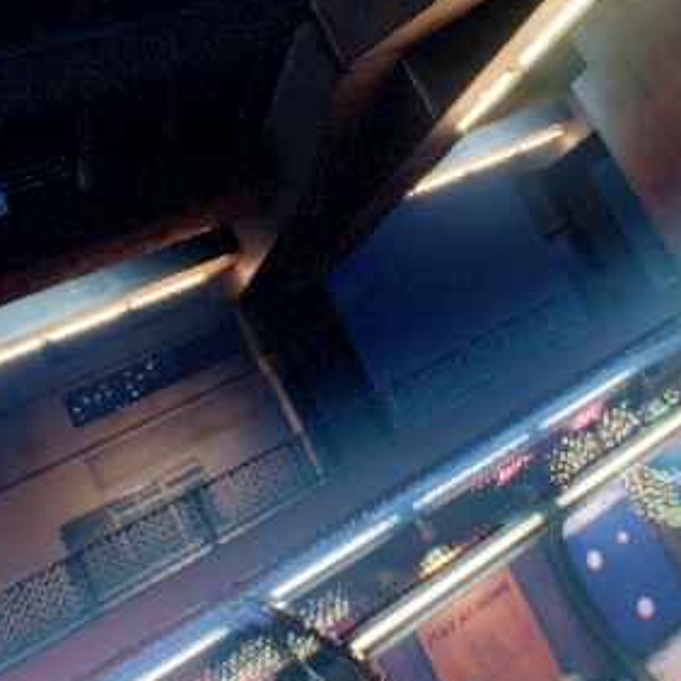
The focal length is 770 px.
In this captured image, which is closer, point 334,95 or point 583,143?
point 334,95

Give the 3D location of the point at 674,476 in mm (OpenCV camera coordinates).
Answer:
(8724, 3422, 20116)

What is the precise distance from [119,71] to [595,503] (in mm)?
14622

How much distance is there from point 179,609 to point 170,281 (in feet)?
31.7

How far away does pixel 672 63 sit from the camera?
19.0 m

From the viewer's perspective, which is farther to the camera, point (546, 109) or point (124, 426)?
point (124, 426)

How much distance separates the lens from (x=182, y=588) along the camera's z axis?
16.4 metres

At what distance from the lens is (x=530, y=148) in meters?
29.5

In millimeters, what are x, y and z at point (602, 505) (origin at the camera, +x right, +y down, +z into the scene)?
(6509, 3944, 19323)

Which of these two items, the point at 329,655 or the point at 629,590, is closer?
the point at 329,655

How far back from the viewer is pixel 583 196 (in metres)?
32.6

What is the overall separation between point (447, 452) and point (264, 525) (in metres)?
4.56

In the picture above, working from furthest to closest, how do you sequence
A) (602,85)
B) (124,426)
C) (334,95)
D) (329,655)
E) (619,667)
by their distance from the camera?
1. (124,426)
2. (602,85)
3. (619,667)
4. (334,95)
5. (329,655)

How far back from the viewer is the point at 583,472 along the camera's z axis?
24.8 ft

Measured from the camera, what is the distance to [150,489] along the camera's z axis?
121 feet

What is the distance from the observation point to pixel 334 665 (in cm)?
608

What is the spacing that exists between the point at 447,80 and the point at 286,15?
3981 millimetres

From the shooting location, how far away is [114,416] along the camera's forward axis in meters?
36.7

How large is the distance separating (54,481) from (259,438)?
9.05 meters

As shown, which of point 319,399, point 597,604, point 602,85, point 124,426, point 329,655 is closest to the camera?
point 329,655

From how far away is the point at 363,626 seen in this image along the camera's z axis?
670 cm

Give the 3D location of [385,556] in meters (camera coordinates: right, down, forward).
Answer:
(1.06, 4.57, 17.66)

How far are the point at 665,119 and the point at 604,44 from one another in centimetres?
281
